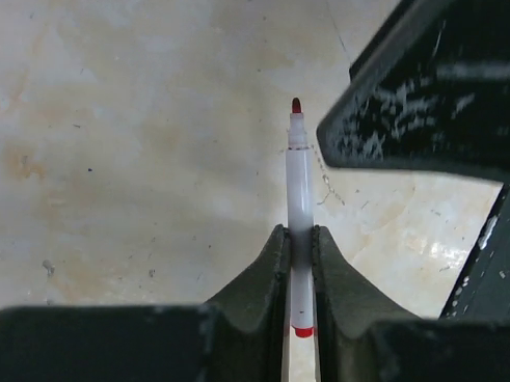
Find the distance between the red cap at (301, 332) and the camera. Answer: Roughly 0.148 meters.
Along the viewing direction, how far away is the red-ended pen at (299, 182)? Answer: Approximately 0.140 meters.
How much does the red-ended pen at (299, 182) measure along its longest side? Answer: Estimated 0.086 meters.
